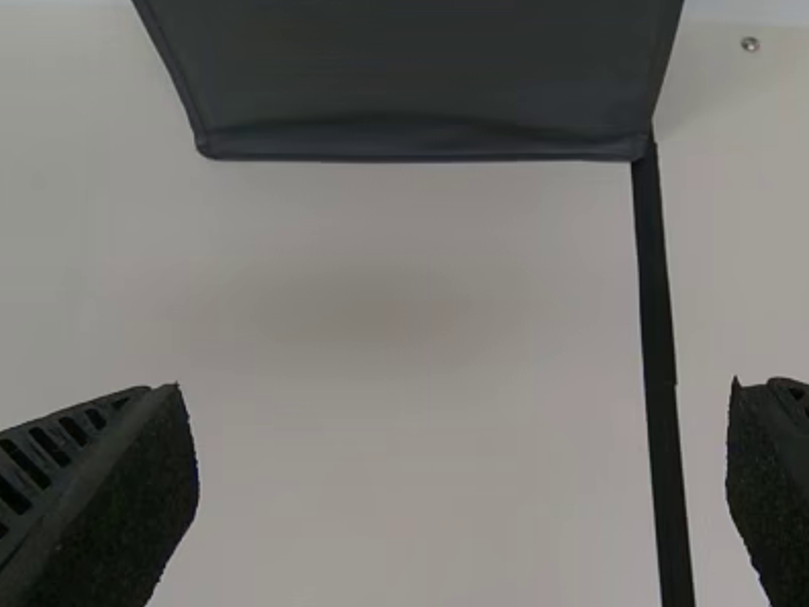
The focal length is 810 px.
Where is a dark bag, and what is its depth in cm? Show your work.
Location: (425, 48)
Endpoints: (137, 12), (681, 12)
Size in pixels = 681 − 137 = 544 px
Actual size ≈ 29.1 cm
Distance from the camera = focal length × actual size / size in pixels = 810 × 29.1 / 544 = 43.3 cm
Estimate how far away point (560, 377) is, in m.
0.47
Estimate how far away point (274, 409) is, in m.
0.45
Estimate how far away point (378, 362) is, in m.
0.47
